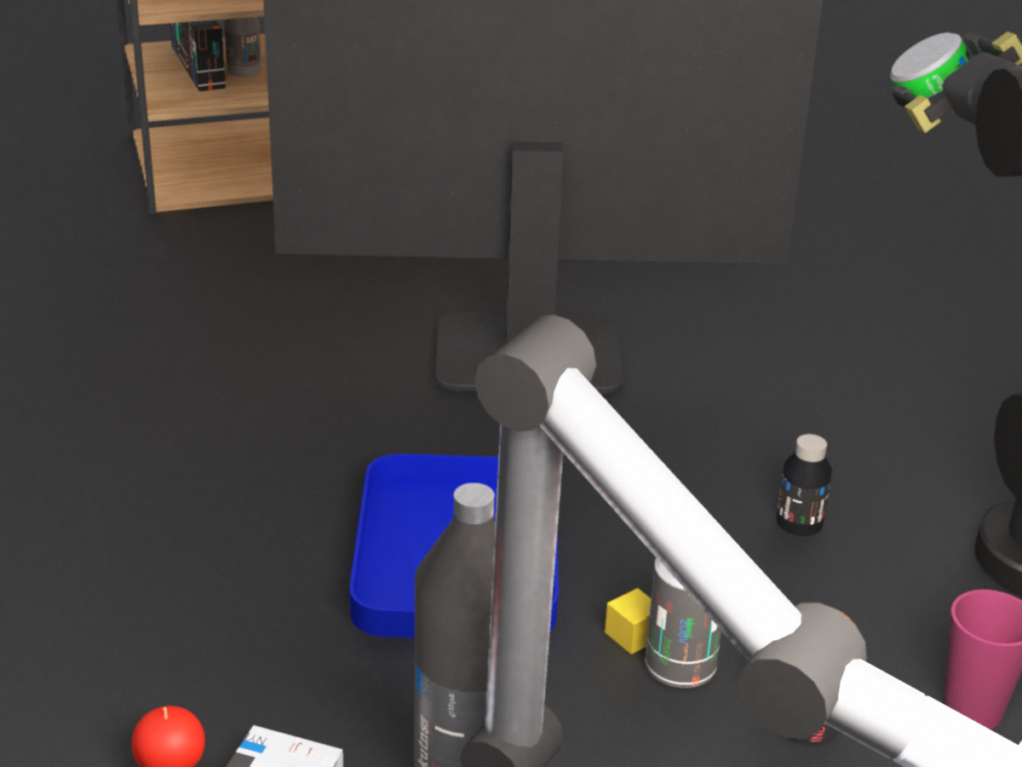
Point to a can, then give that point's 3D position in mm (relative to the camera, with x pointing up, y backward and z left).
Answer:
(930, 64), at (345, -1824, -454)

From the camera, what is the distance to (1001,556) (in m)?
1.662

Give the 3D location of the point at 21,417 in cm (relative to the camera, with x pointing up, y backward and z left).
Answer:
(-3.7, -187.4, 54.4)

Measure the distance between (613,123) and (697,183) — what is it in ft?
0.399

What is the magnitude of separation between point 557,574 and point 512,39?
1.908 feet

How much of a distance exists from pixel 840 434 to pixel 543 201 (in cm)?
42.3

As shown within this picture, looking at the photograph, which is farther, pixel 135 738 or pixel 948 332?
pixel 948 332

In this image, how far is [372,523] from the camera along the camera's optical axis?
172.5cm

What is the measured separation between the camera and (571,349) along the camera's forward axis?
1087 millimetres

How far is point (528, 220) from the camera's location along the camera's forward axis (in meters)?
1.888

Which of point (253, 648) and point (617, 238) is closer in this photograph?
point (253, 648)

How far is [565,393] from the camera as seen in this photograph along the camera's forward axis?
106.7 centimetres

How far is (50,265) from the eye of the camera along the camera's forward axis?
2168 millimetres

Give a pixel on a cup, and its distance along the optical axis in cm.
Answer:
(981, 661), 145.3 cm

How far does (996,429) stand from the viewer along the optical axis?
166.4cm

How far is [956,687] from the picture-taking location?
148.9 cm

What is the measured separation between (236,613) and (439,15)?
26.01 inches

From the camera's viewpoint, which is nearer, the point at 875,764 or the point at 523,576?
the point at 523,576

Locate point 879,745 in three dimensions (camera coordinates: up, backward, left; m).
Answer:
(-0.211, -0.985, -0.215)
